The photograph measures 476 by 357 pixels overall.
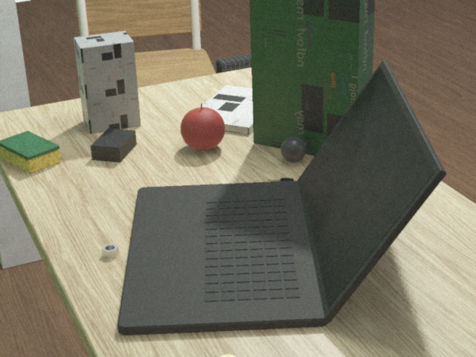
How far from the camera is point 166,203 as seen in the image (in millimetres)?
1298

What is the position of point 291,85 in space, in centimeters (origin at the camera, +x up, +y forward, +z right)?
(14.3, 142.0, 8.3)

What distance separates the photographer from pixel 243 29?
4.933m

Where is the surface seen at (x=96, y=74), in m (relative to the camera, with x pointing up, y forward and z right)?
(0.172, 1.519, -0.234)

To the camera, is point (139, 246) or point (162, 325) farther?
point (139, 246)

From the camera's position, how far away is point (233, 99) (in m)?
1.646

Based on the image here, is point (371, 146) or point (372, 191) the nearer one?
point (372, 191)

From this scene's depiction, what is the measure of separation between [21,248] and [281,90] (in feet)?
5.206

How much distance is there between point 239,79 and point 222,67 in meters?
1.623

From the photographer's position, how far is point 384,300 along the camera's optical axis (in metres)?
1.085

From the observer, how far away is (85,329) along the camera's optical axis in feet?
3.452

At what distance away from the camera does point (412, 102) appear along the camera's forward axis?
3916 mm

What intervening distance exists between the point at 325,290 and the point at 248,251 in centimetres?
14.1

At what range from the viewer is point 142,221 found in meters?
1.253

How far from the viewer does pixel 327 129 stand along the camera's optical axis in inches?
55.86

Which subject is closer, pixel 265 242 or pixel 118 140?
pixel 265 242

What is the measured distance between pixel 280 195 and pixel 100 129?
406 mm
